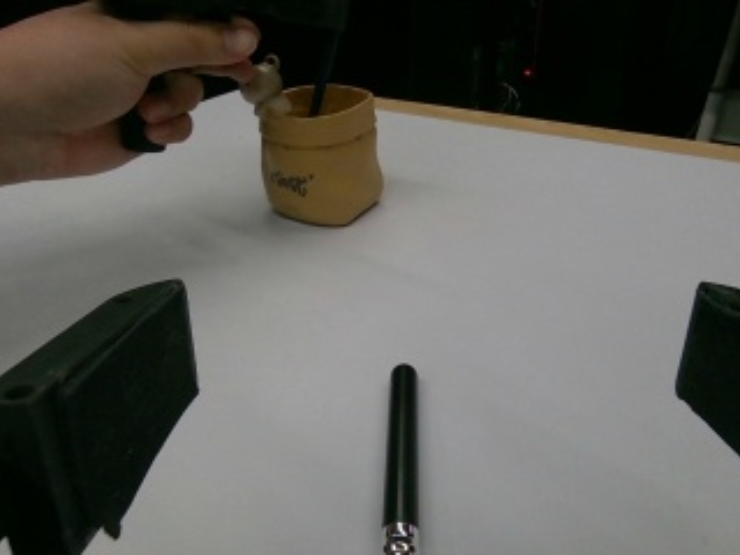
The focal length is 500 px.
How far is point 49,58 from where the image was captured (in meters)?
0.241

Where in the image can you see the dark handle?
(324, 79)

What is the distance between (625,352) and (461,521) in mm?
111

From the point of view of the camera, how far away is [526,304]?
257mm

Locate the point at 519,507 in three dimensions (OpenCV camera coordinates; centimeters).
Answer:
(5.1, 7.8, 16.8)

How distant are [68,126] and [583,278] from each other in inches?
11.11

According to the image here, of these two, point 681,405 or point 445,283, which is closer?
point 681,405

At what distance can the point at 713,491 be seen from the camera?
16.4cm

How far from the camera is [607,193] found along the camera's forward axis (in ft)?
1.140

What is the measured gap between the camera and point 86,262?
1.118 feet

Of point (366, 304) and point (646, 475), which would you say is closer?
point (646, 475)

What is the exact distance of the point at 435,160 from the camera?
16.80 inches

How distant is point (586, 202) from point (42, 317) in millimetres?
347

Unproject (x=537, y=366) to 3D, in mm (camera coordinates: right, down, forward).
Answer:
(75, 39, 220)

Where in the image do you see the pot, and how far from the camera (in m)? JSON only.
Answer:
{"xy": [320, 158], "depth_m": 0.316}

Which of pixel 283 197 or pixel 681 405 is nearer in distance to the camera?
pixel 681 405

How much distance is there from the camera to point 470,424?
0.199 meters

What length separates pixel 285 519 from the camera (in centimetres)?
17.5

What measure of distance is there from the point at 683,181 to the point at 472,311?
21.5cm
